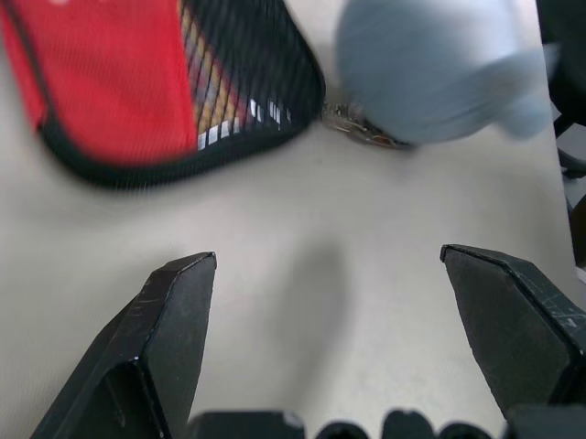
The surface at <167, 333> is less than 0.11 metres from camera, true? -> Yes
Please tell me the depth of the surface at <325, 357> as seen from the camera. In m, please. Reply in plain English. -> The estimated depth of the surface at <325, 357> from the camera is 0.127 metres.
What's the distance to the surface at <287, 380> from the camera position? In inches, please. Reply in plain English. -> The camera sees the surface at <287, 380> at a depth of 4.7 inches.
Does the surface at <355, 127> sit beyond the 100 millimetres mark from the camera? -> Yes
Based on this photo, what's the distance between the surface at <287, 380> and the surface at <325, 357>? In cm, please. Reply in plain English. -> The surface at <287, 380> and the surface at <325, 357> sit about 1.6 centimetres from each other.
